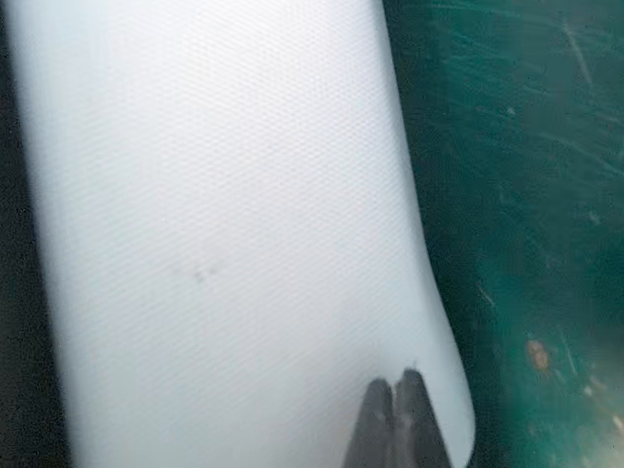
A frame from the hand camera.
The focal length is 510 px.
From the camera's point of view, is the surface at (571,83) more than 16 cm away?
No
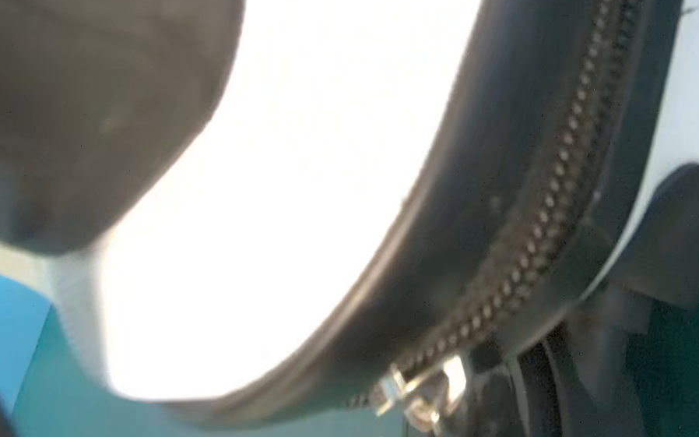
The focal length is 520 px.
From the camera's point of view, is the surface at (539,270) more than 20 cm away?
No
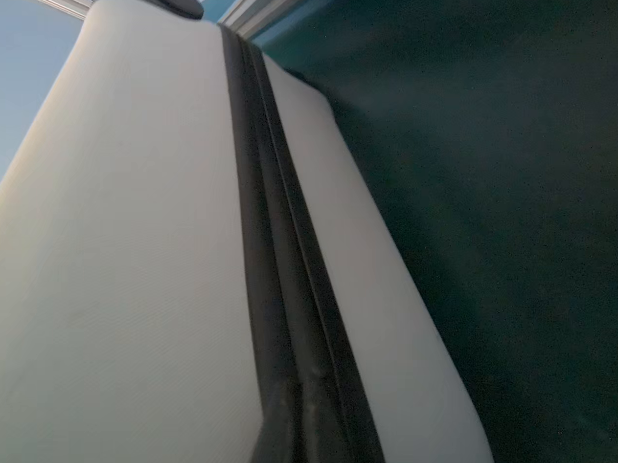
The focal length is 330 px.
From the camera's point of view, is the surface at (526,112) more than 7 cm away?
Yes
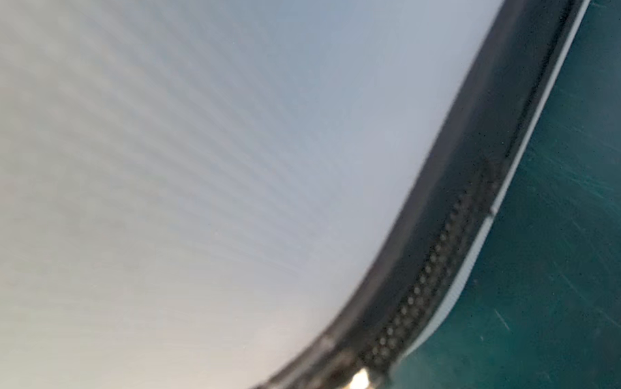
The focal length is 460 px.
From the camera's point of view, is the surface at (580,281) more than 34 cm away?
No
